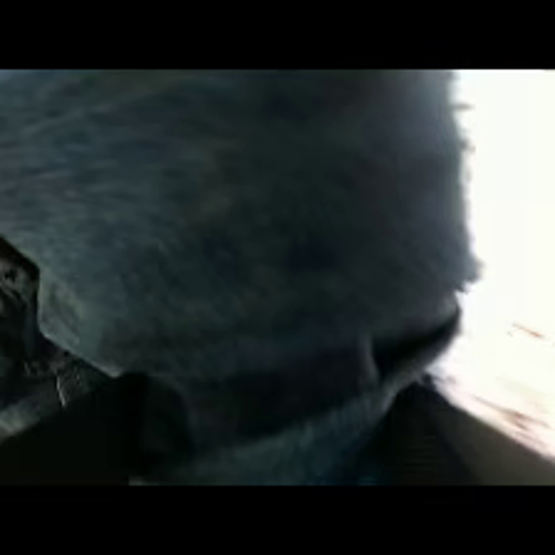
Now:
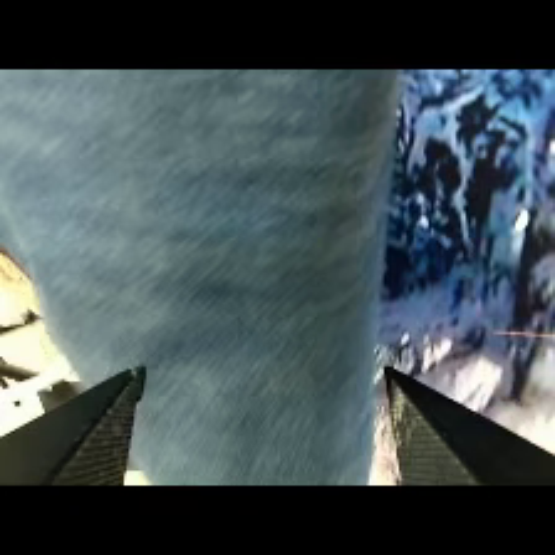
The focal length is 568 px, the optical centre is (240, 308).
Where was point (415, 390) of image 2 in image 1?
on the gripper
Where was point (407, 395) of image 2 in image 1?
on the gripper
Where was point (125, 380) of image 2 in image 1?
on the gripper
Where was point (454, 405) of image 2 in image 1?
on the gripper
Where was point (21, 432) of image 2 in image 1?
on the gripper
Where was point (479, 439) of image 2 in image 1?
on the gripper
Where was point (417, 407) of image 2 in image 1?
on the gripper
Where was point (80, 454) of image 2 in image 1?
on the gripper
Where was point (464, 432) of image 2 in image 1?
on the gripper
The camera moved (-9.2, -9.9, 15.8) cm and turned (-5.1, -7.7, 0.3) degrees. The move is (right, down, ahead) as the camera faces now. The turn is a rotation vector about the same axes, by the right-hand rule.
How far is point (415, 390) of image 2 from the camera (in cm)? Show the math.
Match in image 1: it moves with the camera, so can't triangulate
Depth by eye ≈ 14.5 cm
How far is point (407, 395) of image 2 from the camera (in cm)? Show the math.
Match in image 1: it moves with the camera, so can't triangulate
Depth by eye ≈ 14.4 cm
